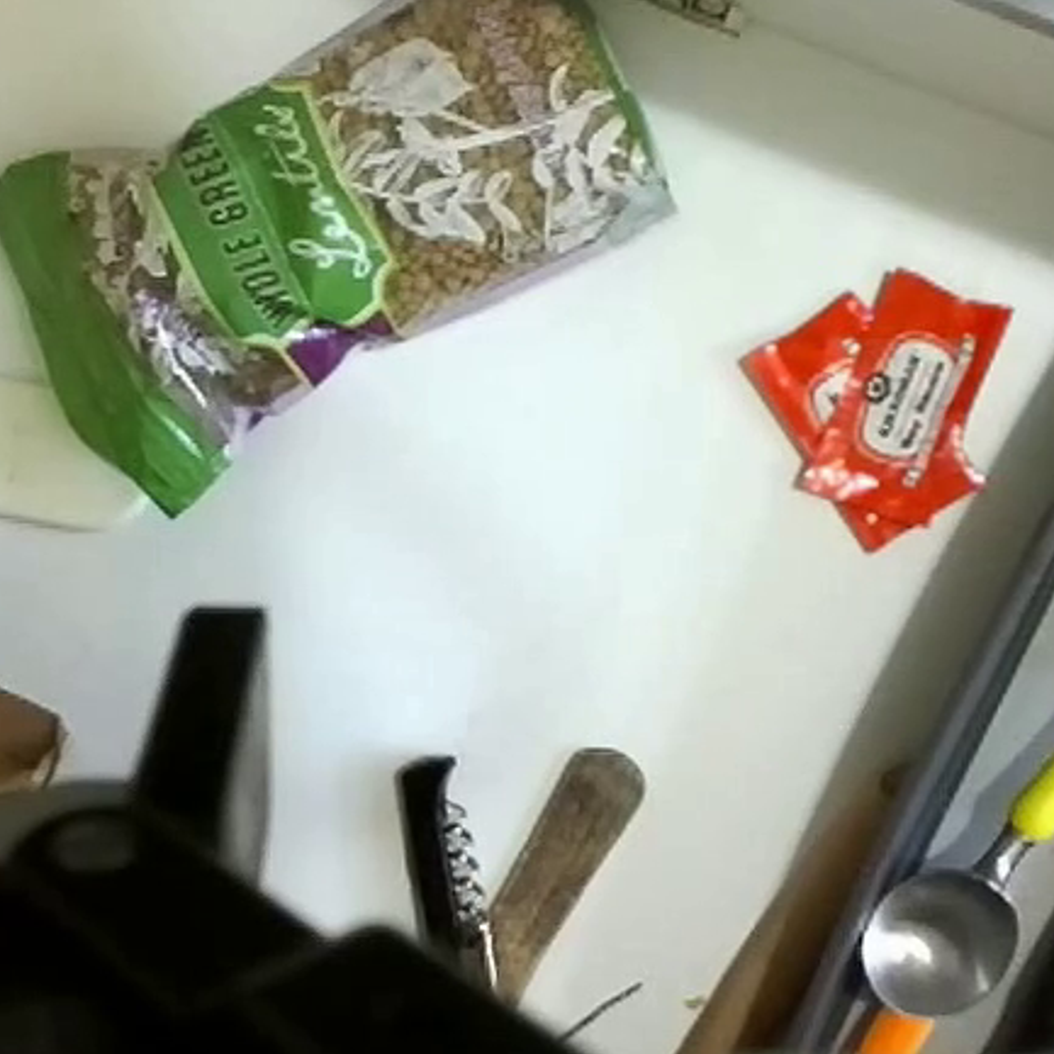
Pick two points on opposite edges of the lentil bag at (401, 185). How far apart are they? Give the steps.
True span ≈ 20.7 cm
Edges: (46, 363), (619, 77)
Apparent span = √((619 - 46)² + (363 - 77)²) = 640 px
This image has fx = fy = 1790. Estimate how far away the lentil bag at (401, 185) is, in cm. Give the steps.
Distance = focal length × true span / apparent span = 1790 × 20.7 / 640 = 57.9 cm
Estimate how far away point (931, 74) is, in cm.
54.1
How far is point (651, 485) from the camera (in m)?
0.603
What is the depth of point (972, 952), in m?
0.568
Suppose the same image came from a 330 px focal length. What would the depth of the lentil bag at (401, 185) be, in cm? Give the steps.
Distance = focal length × true span / apparent span = 330 × 20.7 / 640 = 10.7 cm
